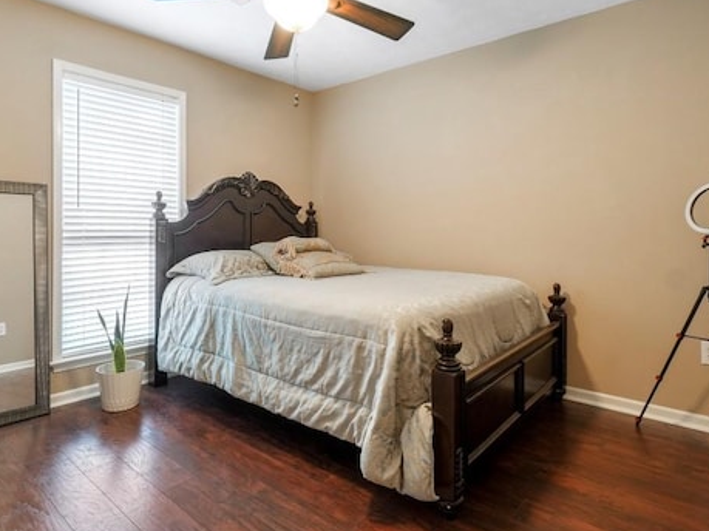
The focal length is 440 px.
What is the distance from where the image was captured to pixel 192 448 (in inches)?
97.1

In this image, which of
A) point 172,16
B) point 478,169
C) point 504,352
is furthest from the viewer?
point 478,169

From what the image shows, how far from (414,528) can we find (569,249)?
2.19 metres

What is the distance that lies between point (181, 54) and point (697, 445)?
14.5 ft

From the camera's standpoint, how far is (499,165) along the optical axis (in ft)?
11.4

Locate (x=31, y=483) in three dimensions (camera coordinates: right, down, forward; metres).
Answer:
(-1.52, 1.02, 2.08)

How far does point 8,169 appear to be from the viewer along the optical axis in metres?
2.69

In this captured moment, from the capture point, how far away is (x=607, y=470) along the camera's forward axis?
233 cm

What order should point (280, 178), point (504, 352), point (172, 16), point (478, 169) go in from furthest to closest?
1. point (280, 178)
2. point (478, 169)
3. point (172, 16)
4. point (504, 352)

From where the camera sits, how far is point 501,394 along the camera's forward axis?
7.69 ft

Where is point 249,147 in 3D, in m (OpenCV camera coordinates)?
(-1.01, -1.13, 4.14)

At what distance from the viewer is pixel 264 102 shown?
4241mm

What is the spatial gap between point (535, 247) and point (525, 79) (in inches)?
49.6

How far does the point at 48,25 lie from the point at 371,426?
3.23 m

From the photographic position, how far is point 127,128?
3.25 metres

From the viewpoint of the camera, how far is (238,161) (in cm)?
405

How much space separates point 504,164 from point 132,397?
317 cm

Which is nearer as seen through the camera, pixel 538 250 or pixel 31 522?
pixel 31 522

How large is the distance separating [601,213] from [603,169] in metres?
0.30

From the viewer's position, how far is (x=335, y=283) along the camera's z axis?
2917 mm

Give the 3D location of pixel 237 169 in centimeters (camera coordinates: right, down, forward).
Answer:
(-110, -90, 404)

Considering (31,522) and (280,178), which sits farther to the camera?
(280,178)

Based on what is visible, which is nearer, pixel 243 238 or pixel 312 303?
pixel 312 303
